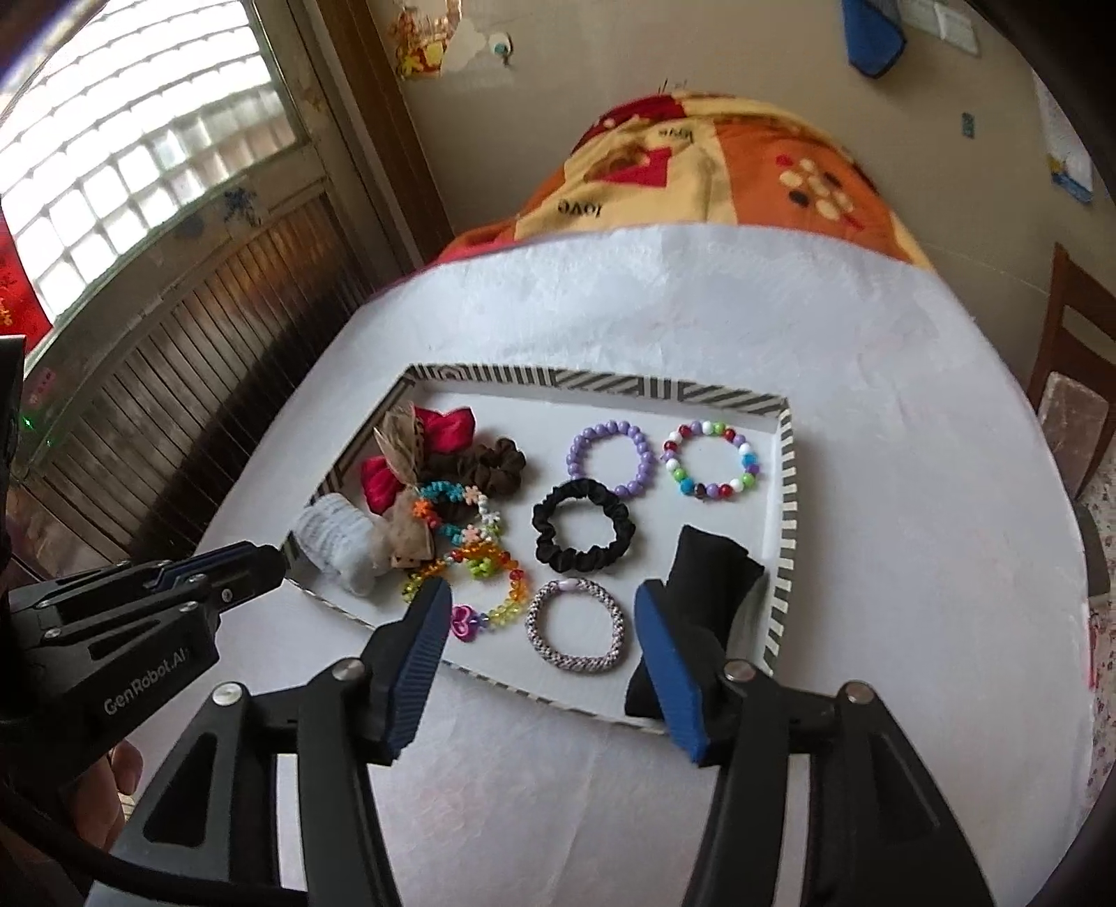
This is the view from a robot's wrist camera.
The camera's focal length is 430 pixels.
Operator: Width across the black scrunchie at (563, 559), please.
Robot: 0.062 m
